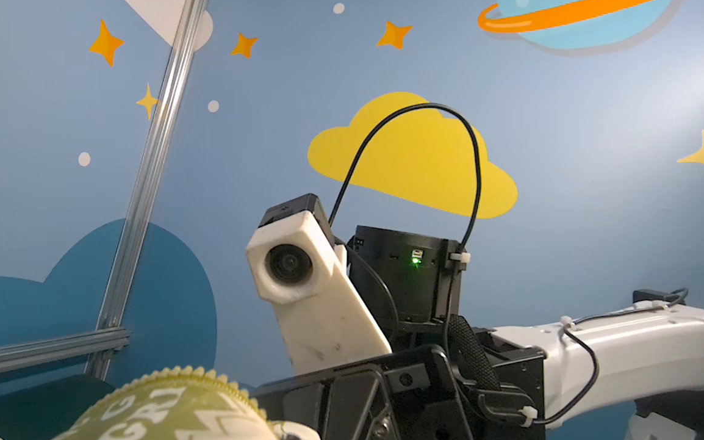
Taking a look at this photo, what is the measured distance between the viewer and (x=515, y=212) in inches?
27.75

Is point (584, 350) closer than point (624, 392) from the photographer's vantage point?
Yes

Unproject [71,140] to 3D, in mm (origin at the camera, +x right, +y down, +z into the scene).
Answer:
(-462, -122, 595)

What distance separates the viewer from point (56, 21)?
1.733 ft

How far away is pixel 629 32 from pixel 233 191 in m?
0.68

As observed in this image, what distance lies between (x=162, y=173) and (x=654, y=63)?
0.84 meters

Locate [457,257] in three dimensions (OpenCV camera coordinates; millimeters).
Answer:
(66, 24, 293)

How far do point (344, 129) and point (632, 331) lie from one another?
0.50 metres

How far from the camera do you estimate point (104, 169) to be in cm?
67.4

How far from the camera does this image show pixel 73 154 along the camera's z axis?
23.79 inches

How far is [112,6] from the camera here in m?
0.62

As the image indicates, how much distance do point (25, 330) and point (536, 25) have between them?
3.146 feet

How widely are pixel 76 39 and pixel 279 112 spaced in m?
0.36

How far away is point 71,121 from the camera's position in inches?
23.14

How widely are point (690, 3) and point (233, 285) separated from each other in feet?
2.70

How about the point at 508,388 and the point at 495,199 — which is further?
the point at 495,199

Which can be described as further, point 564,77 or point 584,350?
point 564,77

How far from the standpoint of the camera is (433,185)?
28.33 inches

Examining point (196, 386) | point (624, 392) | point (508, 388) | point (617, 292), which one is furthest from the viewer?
point (617, 292)

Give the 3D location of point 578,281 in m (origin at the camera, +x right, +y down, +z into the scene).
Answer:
(0.320, 0.085, 0.685)

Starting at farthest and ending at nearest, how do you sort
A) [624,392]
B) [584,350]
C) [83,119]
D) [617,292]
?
[617,292] > [83,119] > [624,392] > [584,350]

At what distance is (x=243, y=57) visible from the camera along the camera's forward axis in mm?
787

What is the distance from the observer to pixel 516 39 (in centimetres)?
73.7
